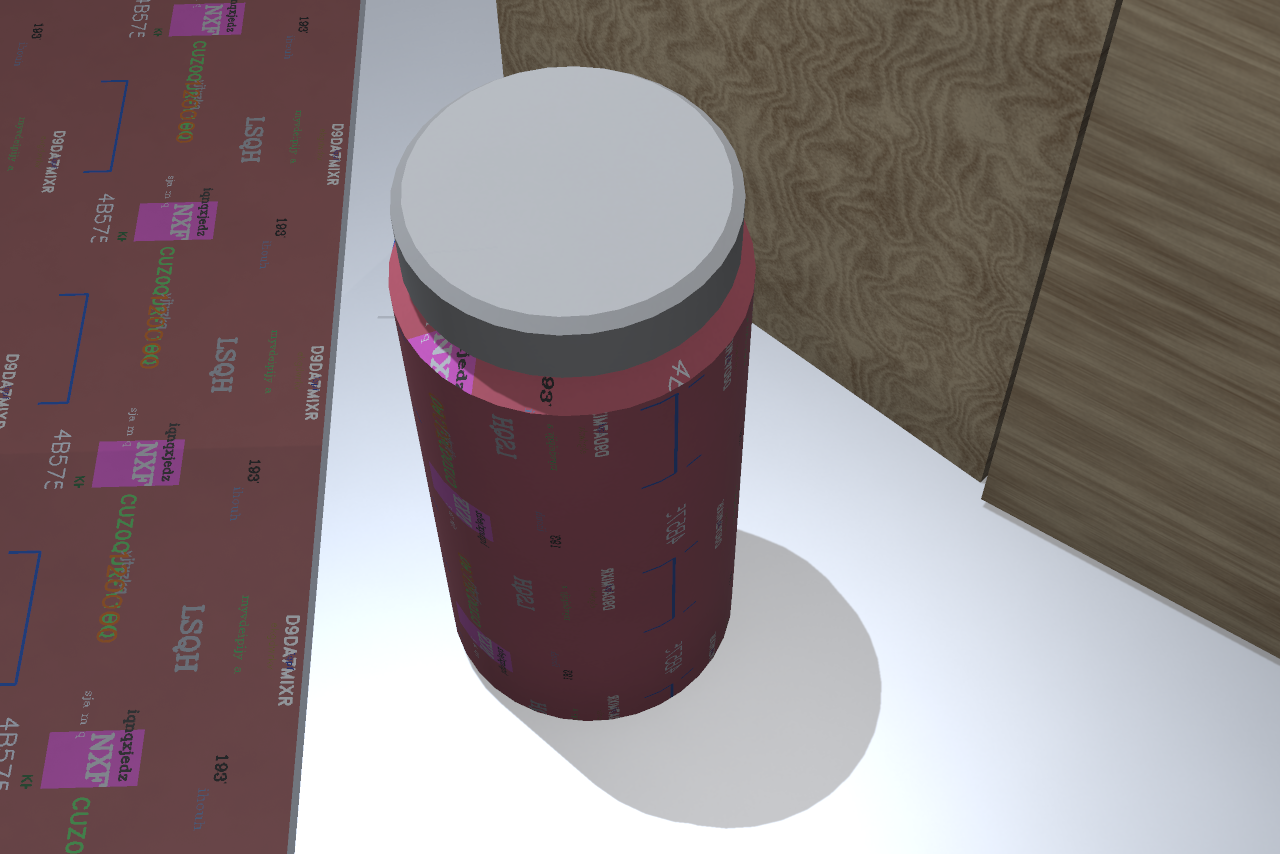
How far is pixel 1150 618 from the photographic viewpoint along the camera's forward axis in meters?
0.398

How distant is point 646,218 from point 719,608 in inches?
4.57

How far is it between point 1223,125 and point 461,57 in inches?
10.14

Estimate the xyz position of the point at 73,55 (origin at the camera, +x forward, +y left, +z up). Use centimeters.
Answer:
(170.7, 54.2, 35.5)

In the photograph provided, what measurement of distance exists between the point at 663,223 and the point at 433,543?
15.2cm

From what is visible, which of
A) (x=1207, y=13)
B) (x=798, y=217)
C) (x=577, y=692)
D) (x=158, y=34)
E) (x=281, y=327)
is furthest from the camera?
(x=158, y=34)

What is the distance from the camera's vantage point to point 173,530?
4.622 ft

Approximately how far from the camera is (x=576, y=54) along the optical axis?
1.388 ft

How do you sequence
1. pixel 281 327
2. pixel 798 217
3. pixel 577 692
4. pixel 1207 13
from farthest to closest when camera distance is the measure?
1. pixel 281 327
2. pixel 798 217
3. pixel 577 692
4. pixel 1207 13

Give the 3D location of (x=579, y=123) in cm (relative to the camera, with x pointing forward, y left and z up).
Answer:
(29.2, 1.0, 5.0)

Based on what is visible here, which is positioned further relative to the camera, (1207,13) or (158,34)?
(158,34)

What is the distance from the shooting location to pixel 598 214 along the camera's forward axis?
0.281 m

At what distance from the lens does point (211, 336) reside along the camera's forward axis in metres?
1.516

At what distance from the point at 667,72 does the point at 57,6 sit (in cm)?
149.9

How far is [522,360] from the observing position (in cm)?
27.7

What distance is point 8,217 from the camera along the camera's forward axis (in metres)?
1.593

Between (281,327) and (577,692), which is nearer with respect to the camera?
(577,692)

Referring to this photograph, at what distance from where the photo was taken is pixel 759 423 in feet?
1.405

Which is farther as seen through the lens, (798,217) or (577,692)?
(798,217)

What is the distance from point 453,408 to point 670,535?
2.06 inches

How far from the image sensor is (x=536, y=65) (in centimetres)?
43.9

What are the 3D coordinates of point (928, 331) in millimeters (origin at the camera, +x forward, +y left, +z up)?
(394, -64, 21)

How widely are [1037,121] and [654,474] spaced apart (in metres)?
0.098
